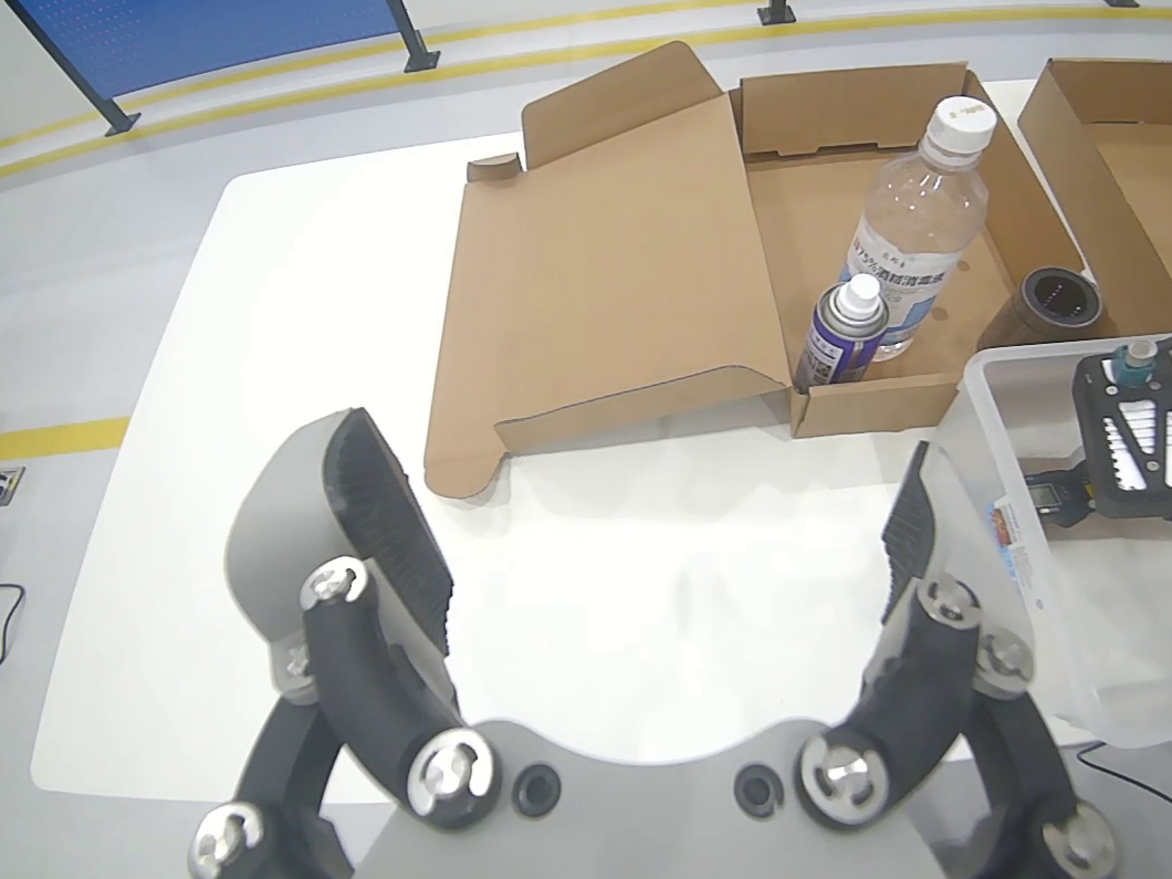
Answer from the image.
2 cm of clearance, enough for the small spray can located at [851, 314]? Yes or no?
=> no
